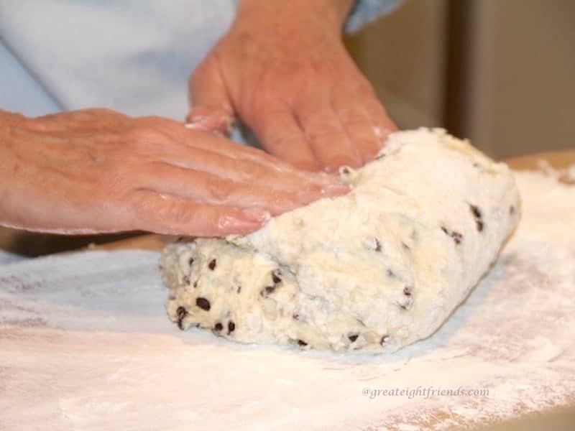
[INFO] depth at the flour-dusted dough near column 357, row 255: 58.0 centimetres
